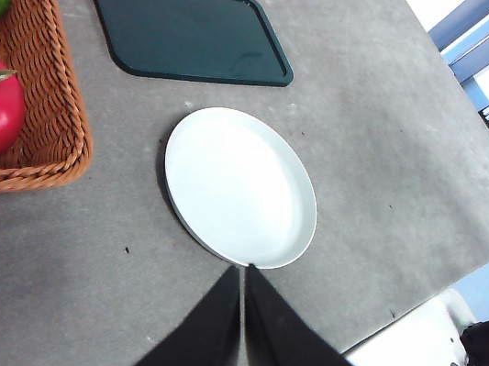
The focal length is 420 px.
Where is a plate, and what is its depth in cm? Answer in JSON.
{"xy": [240, 190], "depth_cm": 44.8}
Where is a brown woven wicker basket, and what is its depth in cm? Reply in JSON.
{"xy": [49, 155], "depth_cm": 31.0}
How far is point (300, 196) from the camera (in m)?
0.49
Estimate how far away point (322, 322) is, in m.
0.43
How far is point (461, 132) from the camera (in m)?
0.87
